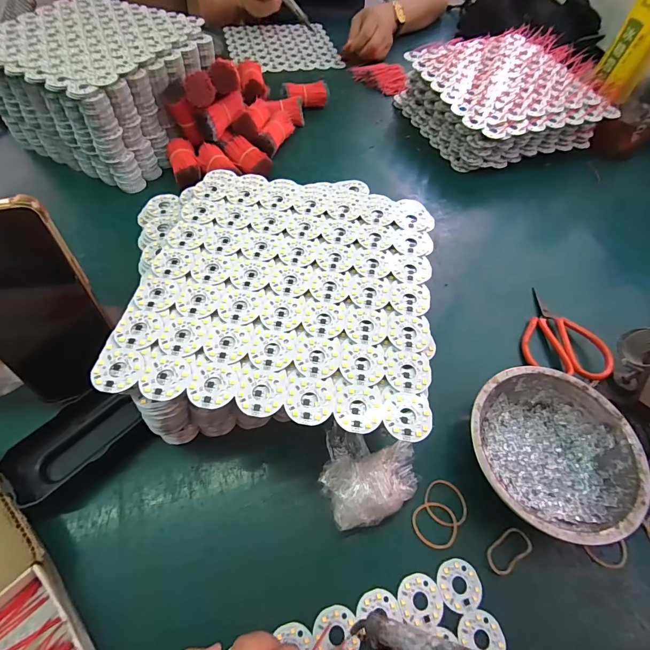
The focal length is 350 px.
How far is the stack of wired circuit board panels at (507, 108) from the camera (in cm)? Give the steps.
Endpoints: (393, 104), (592, 64)
Actual span ~ 31.5 cm
Span in pixels = sqrt((592 - 393)**2 + (104 - 64)**2) = 203 px
Distance from the camera = focal length * actual span / span in pixels = 350 * 31.5 / 203 = 54.3 cm
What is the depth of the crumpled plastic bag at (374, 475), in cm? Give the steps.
Endpoints: (340, 427), (341, 531)
Actual span ~ 8.0 cm
Span in pixels = sqrt((341 - 340)**2 + (531 - 427)**2) = 104 px
Distance from the camera = focal length * actual span / span in pixels = 350 * 8.0 / 104 = 26.9 cm
